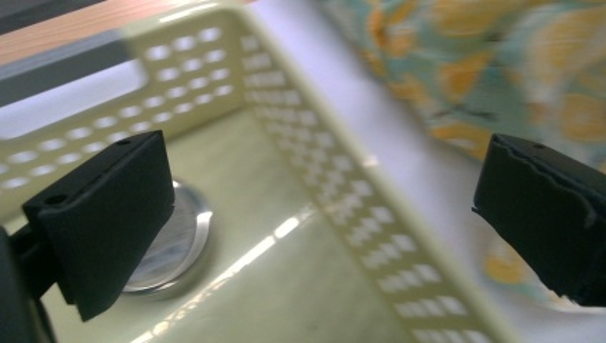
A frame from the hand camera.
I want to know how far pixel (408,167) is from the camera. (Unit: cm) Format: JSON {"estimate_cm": 23.1}
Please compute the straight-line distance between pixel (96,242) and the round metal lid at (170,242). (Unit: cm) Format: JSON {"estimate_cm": 11.7}
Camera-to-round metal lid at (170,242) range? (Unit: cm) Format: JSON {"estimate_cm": 17.0}
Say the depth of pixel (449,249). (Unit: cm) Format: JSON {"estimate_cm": 20.6}
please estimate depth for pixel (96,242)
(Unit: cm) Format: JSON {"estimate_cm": 6.0}
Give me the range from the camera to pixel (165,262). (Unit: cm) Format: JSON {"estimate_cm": 16.5}
